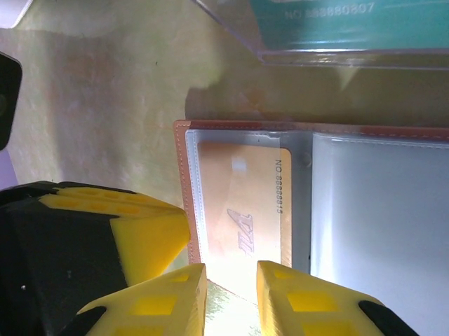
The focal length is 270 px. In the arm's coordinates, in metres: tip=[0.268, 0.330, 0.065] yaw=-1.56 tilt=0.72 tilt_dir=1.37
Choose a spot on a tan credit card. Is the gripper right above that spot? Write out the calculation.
Tan credit card: at (245, 204)
Where the gripper would land: (287, 230)
Offset right in the picture: about -0.023 m
Offset up in the picture: about 0.006 m
Picture right, in the arm's axes = (cos(yaw), sin(yaw)) = (cos(-1.56), sin(-1.56)) = (0.011, -1.000)
Picture up, in the arm's axes = (-sin(yaw), cos(yaw)) = (1.000, 0.011)
Move = offset right * picture right + offset up * picture up = -0.023 * (0.011, -1.000) + 0.006 * (1.000, 0.011) = (0.006, 0.023) m
Target = tip + move = (0.268, 0.330) + (0.006, 0.023) = (0.274, 0.353) m
Length of the move = sqrt(0.006^2 + 0.023^2) = 0.024 m
Lined up (within 0.02 m)? 0.024 >= 0.02, so no
